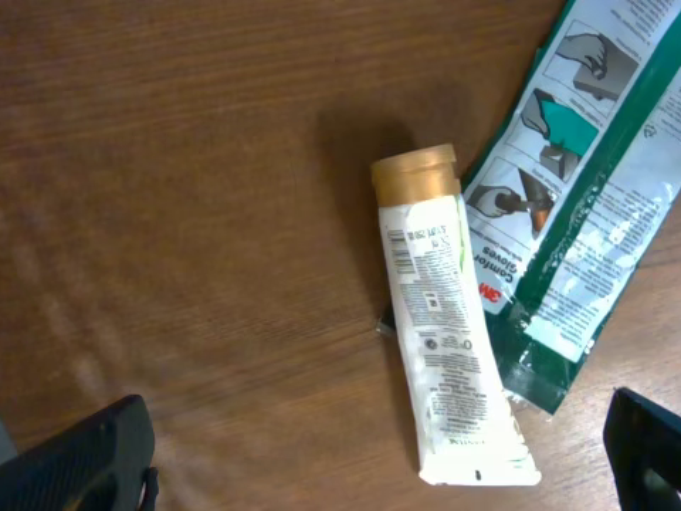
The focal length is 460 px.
With the gold cap at (413, 176) as the goal, is the required motion of the small crinkly green packet to the left or to the right in the image?

left

Suppose the gripper extends 0.2 metres forward. Do the fingertips end up beyond the point level with the small crinkly green packet?

no

Would a 0.3 metres forward shift leave the gripper's fingertips short of the gold cap at (413, 176)?

no

As seen in this image, should the gripper go down or up to get clear of the small crinkly green packet?

down

On the screen, to get to the gold cap at (413, 176), which vertical direction does the small crinkly green packet need to take?

down

